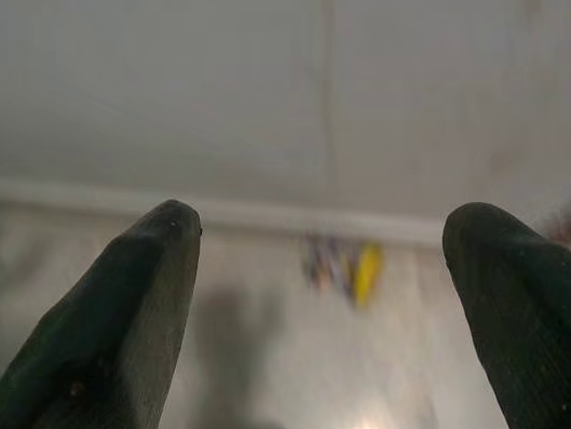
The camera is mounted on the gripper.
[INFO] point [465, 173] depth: 46.3 centimetres
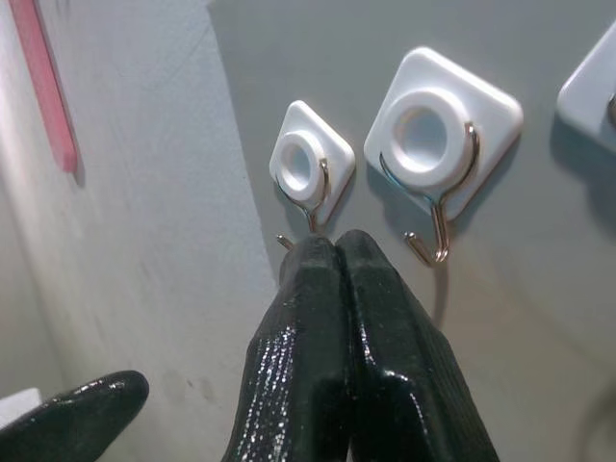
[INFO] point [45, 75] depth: 49.1 centimetres
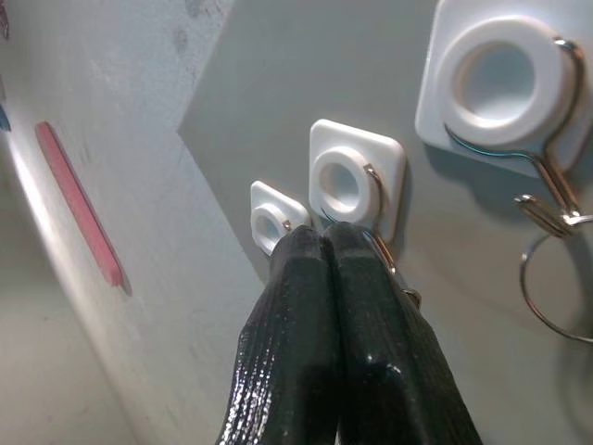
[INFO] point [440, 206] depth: 11.9 centimetres
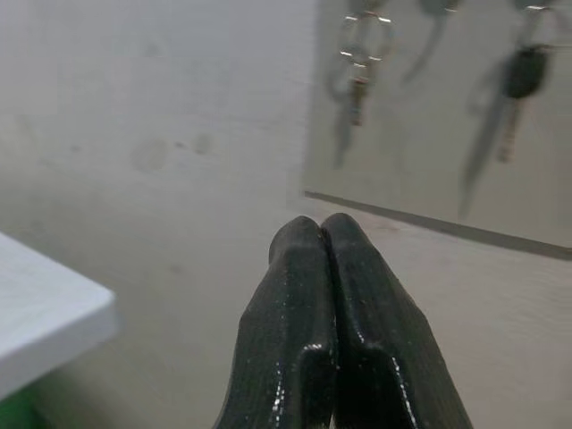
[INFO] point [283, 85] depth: 35.7 centimetres
